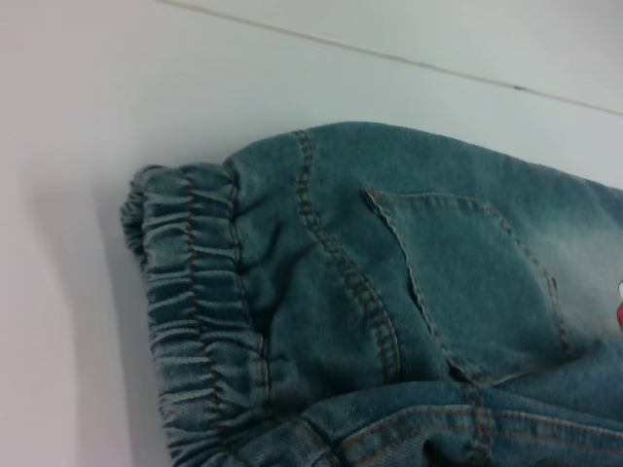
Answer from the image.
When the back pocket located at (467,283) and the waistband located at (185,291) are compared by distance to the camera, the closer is the waistband.
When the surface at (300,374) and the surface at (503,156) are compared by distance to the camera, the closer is the surface at (300,374).
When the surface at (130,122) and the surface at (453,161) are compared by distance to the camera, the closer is the surface at (130,122).
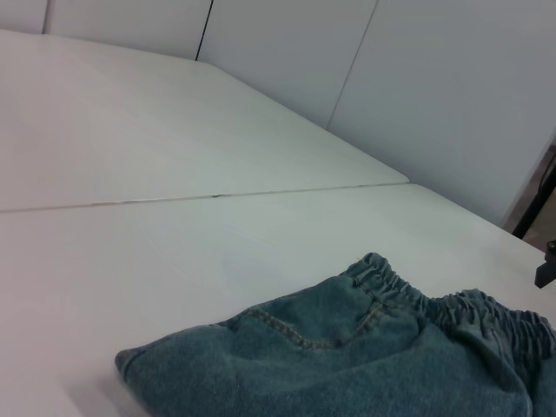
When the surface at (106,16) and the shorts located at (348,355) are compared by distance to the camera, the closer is the shorts located at (348,355).
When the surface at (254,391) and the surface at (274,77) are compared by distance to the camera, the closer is the surface at (254,391).
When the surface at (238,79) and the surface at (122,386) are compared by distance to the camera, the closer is the surface at (122,386).
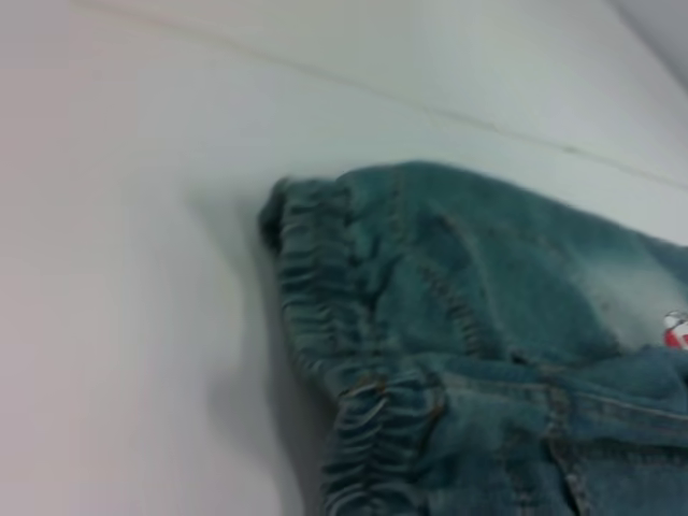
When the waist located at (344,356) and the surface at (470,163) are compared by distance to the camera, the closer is the waist located at (344,356).
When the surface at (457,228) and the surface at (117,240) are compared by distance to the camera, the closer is the surface at (117,240).
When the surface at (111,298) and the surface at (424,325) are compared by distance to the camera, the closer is the surface at (111,298).
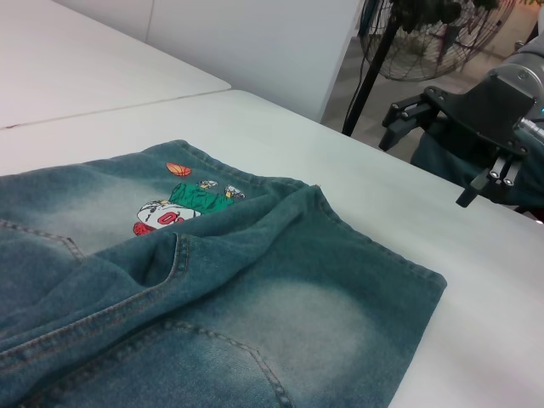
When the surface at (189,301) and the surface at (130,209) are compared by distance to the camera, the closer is the surface at (189,301).
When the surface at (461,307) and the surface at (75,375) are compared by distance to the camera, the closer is the surface at (75,375).
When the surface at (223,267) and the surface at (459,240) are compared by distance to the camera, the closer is the surface at (223,267).
